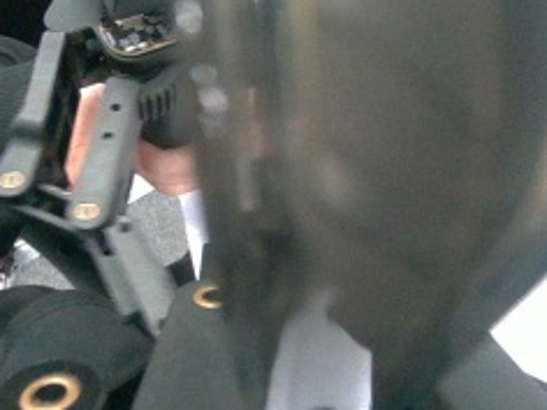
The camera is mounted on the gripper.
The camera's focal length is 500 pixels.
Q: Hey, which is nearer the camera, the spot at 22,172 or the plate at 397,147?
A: the plate at 397,147
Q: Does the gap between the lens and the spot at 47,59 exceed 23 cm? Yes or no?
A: no
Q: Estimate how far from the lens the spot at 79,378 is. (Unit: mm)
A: 60 mm
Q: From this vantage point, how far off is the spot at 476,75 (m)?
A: 0.046 m
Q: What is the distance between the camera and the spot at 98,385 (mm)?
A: 59 mm
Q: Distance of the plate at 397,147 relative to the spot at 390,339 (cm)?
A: 2.3 cm
